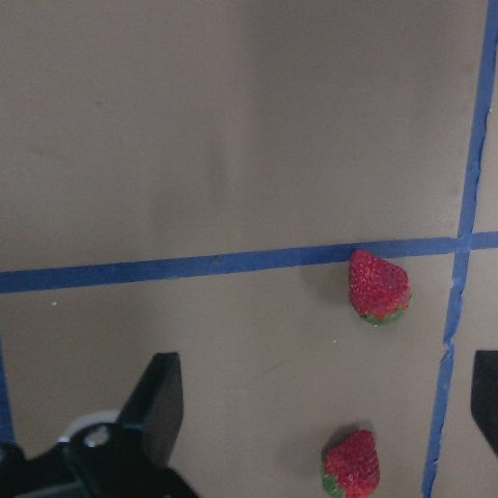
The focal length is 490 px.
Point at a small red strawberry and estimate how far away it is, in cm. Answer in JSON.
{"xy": [352, 462], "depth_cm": 26.8}
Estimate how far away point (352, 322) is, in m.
0.265
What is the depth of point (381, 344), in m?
0.275
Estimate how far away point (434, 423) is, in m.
0.305
